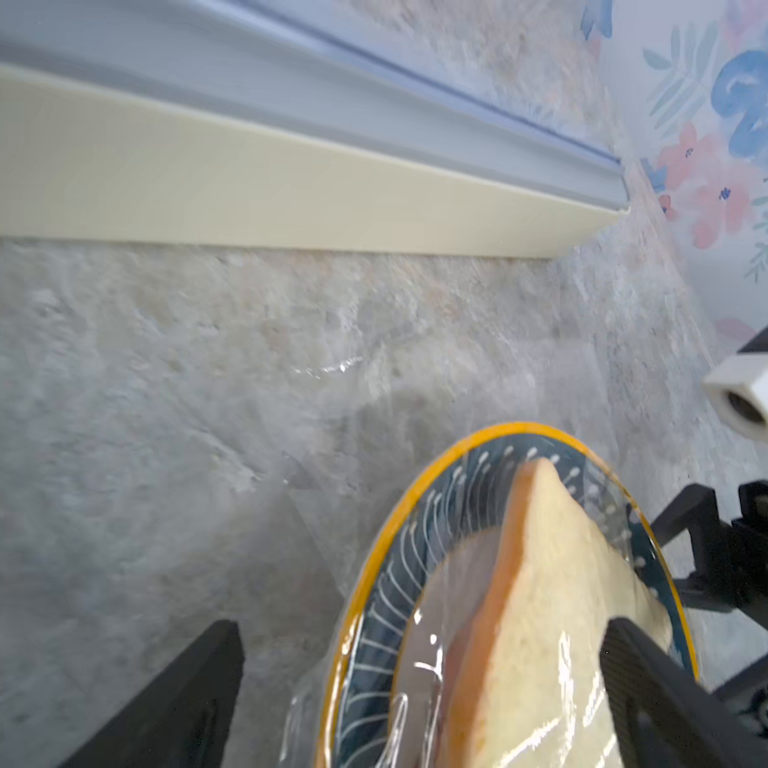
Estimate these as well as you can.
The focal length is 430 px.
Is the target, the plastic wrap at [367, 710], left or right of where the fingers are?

left

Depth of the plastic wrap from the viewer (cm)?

11.6

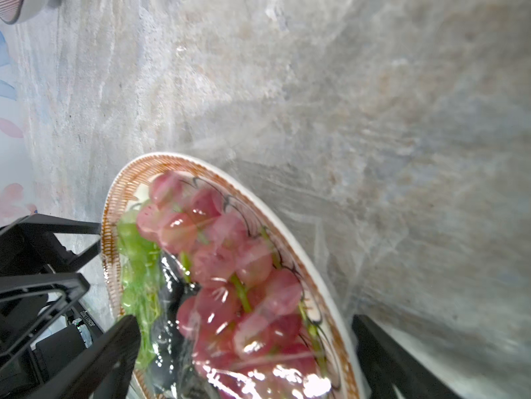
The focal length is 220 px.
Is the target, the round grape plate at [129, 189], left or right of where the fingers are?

left

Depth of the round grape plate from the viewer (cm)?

15.4

